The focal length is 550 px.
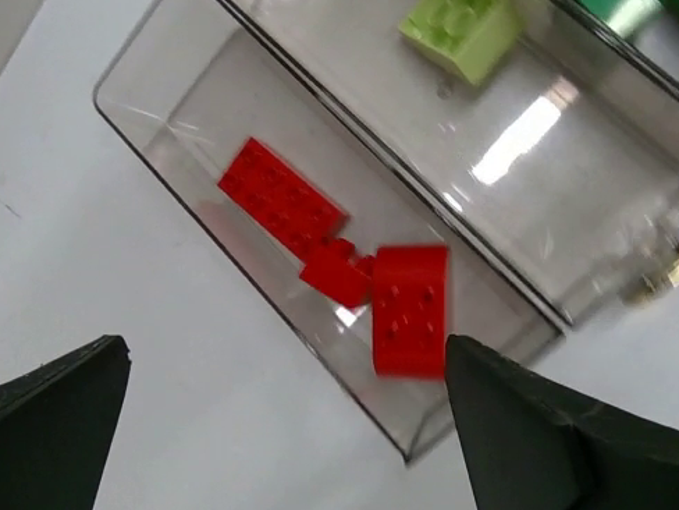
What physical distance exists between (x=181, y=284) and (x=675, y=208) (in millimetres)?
250

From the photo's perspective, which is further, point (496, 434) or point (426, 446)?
point (426, 446)

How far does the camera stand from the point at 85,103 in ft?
1.09

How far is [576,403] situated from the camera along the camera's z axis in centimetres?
9.6

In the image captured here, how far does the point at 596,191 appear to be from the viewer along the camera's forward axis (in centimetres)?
25.3

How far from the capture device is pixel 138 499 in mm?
323

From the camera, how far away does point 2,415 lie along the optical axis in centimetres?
8.6

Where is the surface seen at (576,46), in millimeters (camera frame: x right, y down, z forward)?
(95, -84, 231)

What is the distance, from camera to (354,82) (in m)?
0.28

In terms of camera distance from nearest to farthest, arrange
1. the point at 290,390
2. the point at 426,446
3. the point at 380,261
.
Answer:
the point at 380,261
the point at 426,446
the point at 290,390

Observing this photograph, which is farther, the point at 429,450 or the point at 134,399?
the point at 134,399

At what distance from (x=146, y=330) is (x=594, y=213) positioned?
9.81 inches

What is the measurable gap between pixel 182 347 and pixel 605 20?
0.26m

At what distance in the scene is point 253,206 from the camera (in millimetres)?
276

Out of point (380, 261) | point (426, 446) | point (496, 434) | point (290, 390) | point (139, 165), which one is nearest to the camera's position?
point (496, 434)

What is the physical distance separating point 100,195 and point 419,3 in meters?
0.21

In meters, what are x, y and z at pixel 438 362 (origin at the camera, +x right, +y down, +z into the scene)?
(0.042, 0.046, 0.234)

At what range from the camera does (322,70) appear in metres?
0.29

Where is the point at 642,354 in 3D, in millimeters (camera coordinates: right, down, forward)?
(134, 45, 248)

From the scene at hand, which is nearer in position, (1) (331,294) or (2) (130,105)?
(1) (331,294)

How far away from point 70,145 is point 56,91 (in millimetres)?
36

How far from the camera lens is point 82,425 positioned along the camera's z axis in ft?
0.38

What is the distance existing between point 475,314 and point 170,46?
225mm
